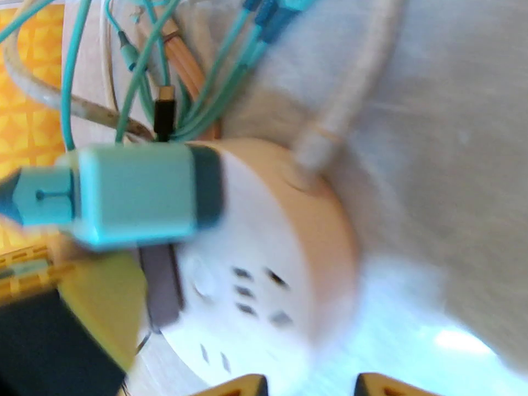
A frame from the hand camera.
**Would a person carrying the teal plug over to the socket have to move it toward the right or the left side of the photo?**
right

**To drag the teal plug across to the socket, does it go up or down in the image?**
down

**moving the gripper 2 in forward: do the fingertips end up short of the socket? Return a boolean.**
False

